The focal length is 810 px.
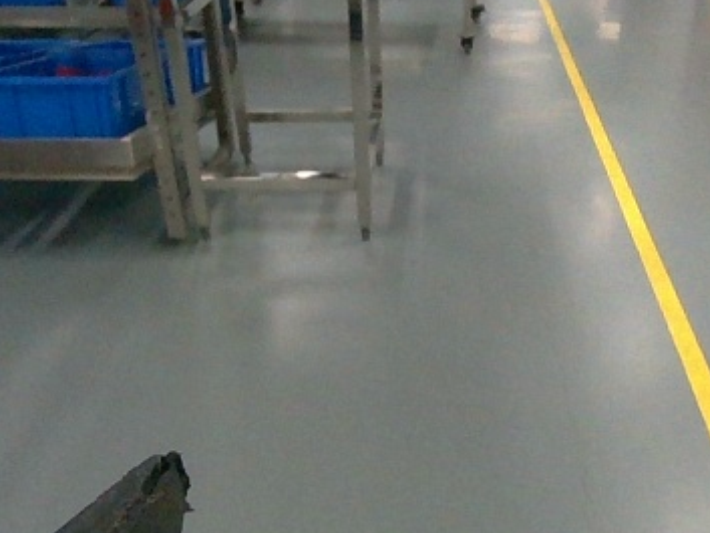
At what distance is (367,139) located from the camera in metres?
2.21

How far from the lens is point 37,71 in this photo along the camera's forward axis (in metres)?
2.42

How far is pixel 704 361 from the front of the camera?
1.76m

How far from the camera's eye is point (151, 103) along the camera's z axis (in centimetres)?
217.2

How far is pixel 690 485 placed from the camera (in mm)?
1426

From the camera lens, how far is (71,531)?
3.31 inches

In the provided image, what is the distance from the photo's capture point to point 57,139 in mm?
2110

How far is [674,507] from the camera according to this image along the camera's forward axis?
54.47 inches
